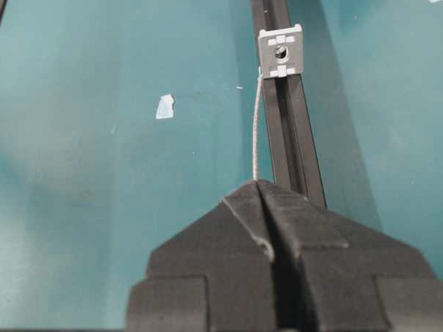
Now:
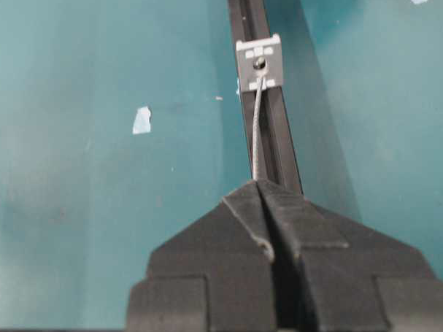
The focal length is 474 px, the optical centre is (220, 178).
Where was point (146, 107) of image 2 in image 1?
[169, 95]
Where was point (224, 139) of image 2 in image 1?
[244, 126]
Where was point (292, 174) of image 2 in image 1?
[310, 157]
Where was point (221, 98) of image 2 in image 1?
[242, 88]
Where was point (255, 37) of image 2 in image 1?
[277, 28]
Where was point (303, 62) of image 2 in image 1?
[322, 54]
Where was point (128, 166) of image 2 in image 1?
[151, 149]
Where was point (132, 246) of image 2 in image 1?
[154, 225]
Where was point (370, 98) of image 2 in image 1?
[386, 89]
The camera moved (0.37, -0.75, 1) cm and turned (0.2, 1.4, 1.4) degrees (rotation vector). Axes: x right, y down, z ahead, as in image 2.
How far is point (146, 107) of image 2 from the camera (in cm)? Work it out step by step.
In image 1: (169, 95)
Lens distortion: small
Without the rotation = (169, 95) rotated by (-0.2, -1.4, -1.4) degrees = (155, 98)
Shift in x = 155 - 146 = 9 px, too small to triangulate
Depth by eye ~ 27.8 cm
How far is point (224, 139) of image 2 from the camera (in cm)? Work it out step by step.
In image 1: (244, 126)
Lens distortion: small
Without the rotation = (244, 126) rotated by (-0.2, -1.4, -1.4) degrees = (231, 127)
Shift in y = 127 - 139 = -12 px
Pixels from centre = 127 - 178 = -51 px
Depth = (focal length * move down - pixels from centre * move ahead) / shift = (474 * (-0.75) - (-51) * 1) / (-12) = (-355.5 - (-51)) / (-12) = -304.5 / (-12) = 25.4 cm
